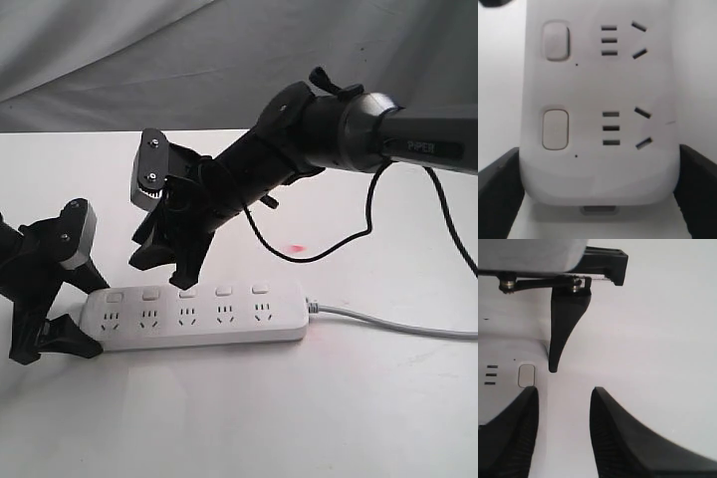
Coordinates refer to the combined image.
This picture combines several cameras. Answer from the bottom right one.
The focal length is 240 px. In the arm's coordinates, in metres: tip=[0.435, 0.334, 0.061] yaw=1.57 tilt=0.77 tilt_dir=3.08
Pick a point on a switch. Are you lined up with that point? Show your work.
Switch: at (526, 376)
Going straight down, the gripper lands at: (555, 431)
Error right in the picture ≈ -0.024 m
Error up in the picture ≈ 0.036 m
Picture right, in the arm's axes = (cos(yaw), sin(yaw)) = (cos(1.57), sin(1.57)) = (0.001, 1.000)
Picture up, in the arm's axes = (-sin(yaw), cos(yaw)) = (-1.000, 0.001)
Move = error right * picture right + error up * picture up = -0.024 * (0.001, 1.000) + 0.036 * (-1.000, 0.001) = (-0.036, -0.024) m
Target = tip + move = (0.435, 0.334) + (-0.036, -0.024) = (0.399, 0.310) m
Length of the move = sqrt((-0.036)^2 + (-0.024)^2) = 0.043 m
Lined up (within 0.02 m)? 0.043 >= 0.02, so no
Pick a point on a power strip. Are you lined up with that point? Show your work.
Power strip: at (487, 398)
Going straight down, the gripper lands at: (555, 431)
Error right in the picture ≈ -0.049 m
Error up in the picture ≈ 0.019 m
Picture right, in the arm's axes = (cos(yaw), sin(yaw)) = (cos(1.57), sin(1.57)) = (0.001, 1.000)
Picture up, in the arm's axes = (-sin(yaw), cos(yaw)) = (-1.000, 0.001)
Move = error right * picture right + error up * picture up = -0.049 * (0.001, 1.000) + 0.019 * (-1.000, 0.001) = (-0.019, -0.049) m
Target = tip + move = (0.435, 0.334) + (-0.019, -0.049) = (0.416, 0.285) m
Length of the move = sqrt((-0.019)^2 + (-0.049)^2) = 0.053 m
Lined up (within 0.02 m)? 0.053 >= 0.02, so no
